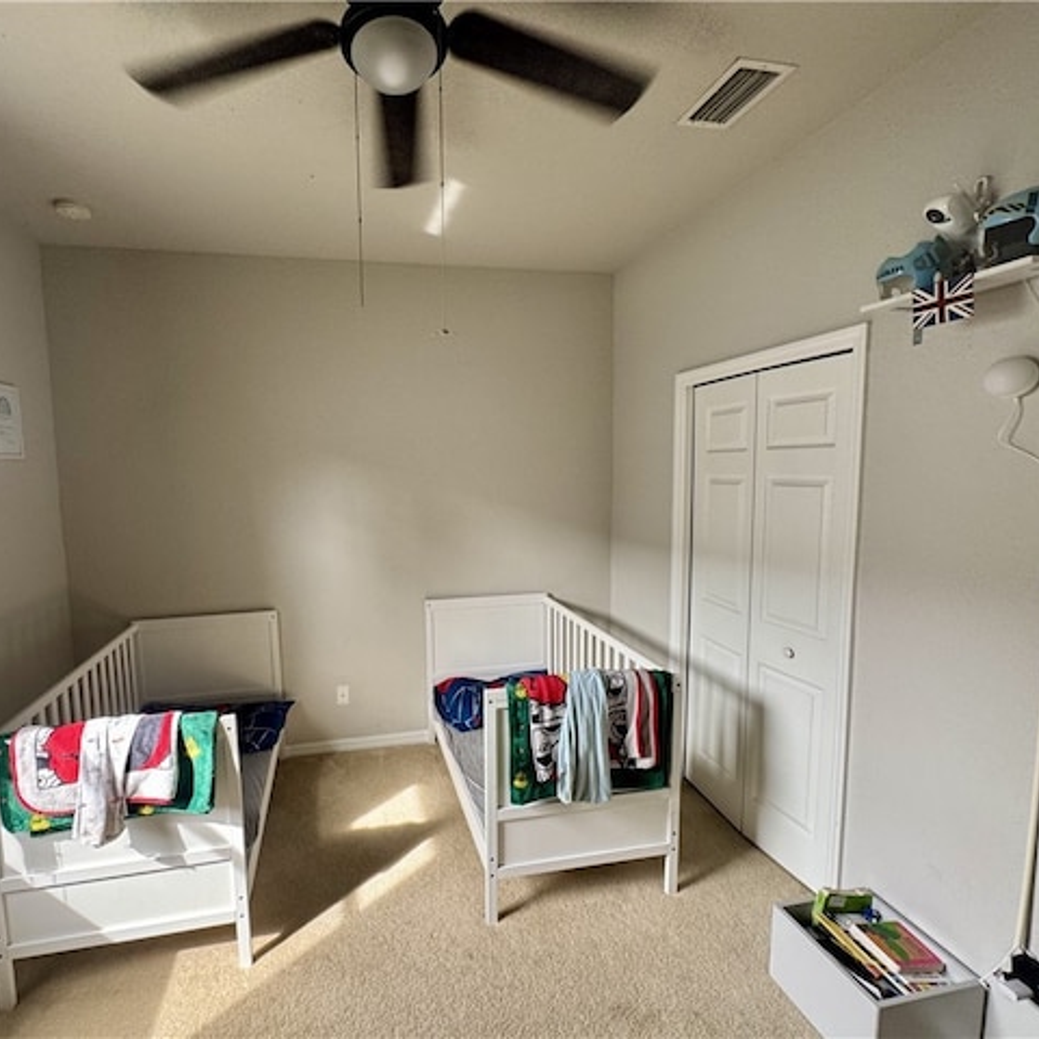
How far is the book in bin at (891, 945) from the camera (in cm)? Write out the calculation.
Edges: (849, 927), (945, 971)
True size ≈ 28.8 cm
Size in pixels = √((945 − 849)² + (971 − 927)²) = 106 px
Focal length ≈ 570 px
Distance = focal length × true size / size in pixels = 570 × 28.8 / 106 = 154.9 cm
